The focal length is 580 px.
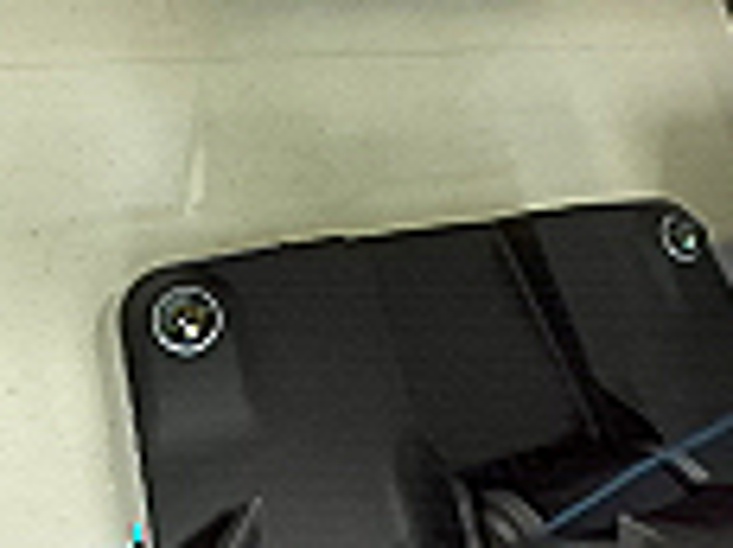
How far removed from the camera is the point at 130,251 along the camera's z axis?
0.74 m

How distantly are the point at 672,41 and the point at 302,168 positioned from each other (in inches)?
33.36

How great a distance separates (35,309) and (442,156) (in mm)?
637

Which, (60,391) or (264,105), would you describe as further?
(264,105)

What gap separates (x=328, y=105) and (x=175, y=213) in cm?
29.6

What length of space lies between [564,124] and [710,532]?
0.86 metres

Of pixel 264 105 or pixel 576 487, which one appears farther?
pixel 264 105

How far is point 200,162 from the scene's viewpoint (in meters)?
0.81

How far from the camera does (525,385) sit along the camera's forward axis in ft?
1.84

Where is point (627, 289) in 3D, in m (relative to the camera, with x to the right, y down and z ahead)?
(0.270, 0.017, 0.614)

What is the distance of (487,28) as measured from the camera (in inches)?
40.96

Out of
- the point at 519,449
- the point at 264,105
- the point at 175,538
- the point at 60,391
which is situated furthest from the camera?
the point at 264,105

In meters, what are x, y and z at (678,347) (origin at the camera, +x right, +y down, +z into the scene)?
(0.321, 0.076, 0.613)

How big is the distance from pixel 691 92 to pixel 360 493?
1113mm

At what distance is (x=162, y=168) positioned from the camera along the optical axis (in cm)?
78.8

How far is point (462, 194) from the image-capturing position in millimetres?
949

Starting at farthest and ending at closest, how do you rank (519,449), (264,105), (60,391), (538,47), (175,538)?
(538,47) → (264,105) → (60,391) → (519,449) → (175,538)

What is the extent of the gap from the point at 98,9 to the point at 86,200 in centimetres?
28.9

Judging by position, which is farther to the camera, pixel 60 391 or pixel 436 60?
pixel 436 60

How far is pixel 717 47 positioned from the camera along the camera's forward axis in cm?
125.0

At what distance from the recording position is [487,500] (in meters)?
0.43

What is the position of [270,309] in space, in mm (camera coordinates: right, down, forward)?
(-82, 30, 491)

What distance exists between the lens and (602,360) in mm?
572
